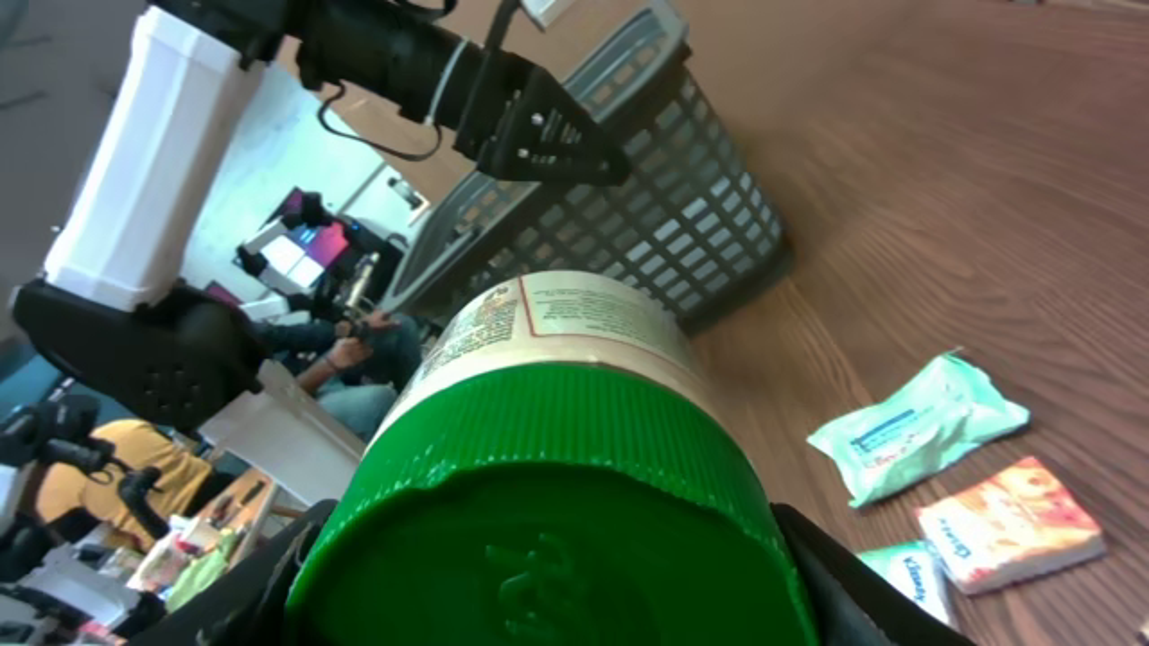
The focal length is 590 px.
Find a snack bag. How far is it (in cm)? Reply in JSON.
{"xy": [1011, 530], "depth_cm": 31.8}
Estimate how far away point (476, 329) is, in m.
0.102
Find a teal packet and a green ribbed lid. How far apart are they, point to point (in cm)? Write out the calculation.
Teal packet: at (911, 433), depth ≈ 40.2 cm
Green ribbed lid: at (552, 519), depth ≈ 6.9 cm
Difference in the image plane ≈ 24.6 cm
Depth difference = 40.2 - 6.9 = 33.3 cm
Total distance = √(difference in the image plane² + depth difference²) = √(24.6² + 33.3²) = 41.4 cm
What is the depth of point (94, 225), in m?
0.351
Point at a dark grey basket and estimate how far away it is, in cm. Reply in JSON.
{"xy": [675, 232], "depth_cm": 58.8}
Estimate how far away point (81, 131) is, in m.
3.300
